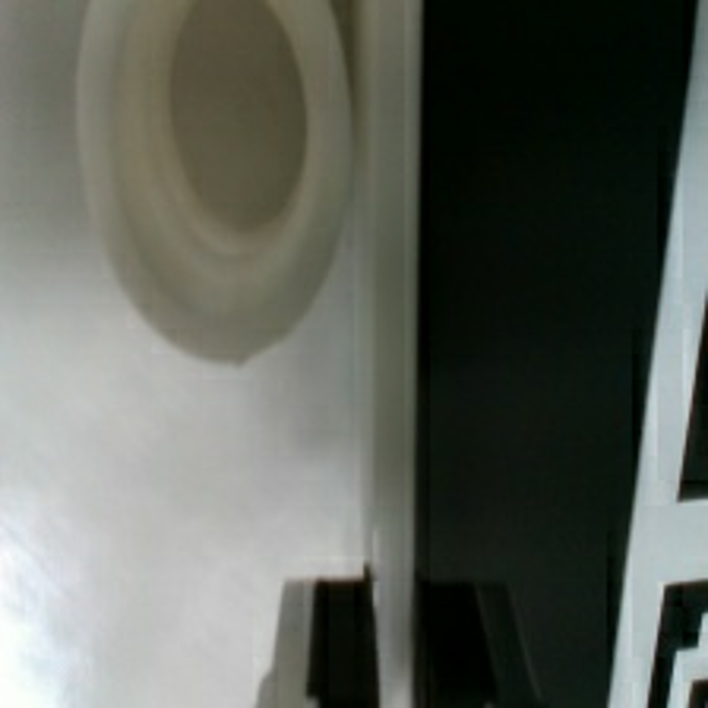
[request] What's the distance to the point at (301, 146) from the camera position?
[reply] Roughly 4.4 in.
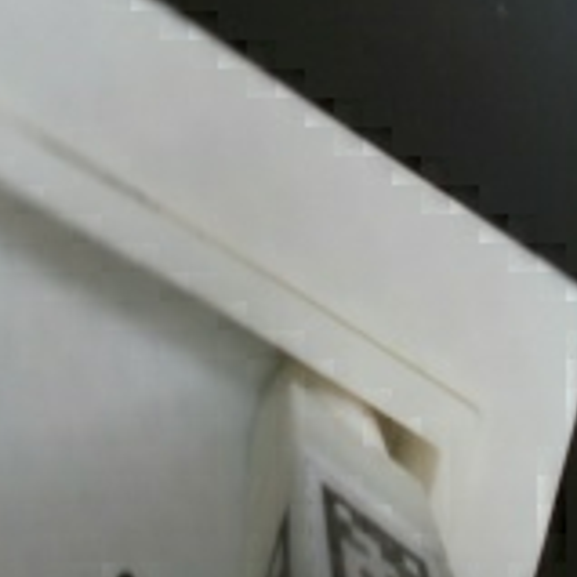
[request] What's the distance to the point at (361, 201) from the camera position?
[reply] Roughly 4.3 in.
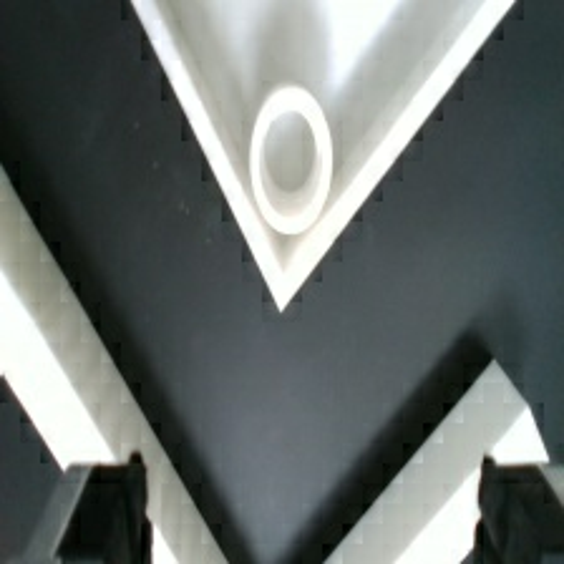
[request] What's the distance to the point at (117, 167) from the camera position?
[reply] Roughly 7.2 in.
